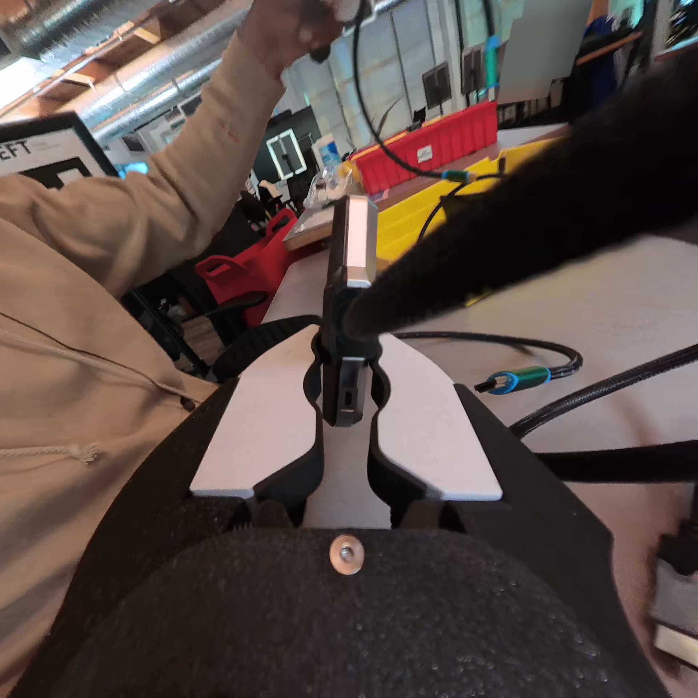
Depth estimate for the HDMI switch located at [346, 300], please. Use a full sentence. The HDMI switch located at [346, 300] lies at roughly 0.09 m from the camera.
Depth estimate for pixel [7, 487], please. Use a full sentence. Pixel [7, 487] lies at roughly 0.22 m from the camera.
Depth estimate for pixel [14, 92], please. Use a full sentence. Pixel [14, 92] lies at roughly 3.03 m from the camera.
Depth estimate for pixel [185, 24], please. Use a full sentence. Pixel [185, 24] lies at roughly 4.11 m from the camera.
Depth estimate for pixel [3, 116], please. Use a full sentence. Pixel [3, 116] lies at roughly 3.59 m from the camera.
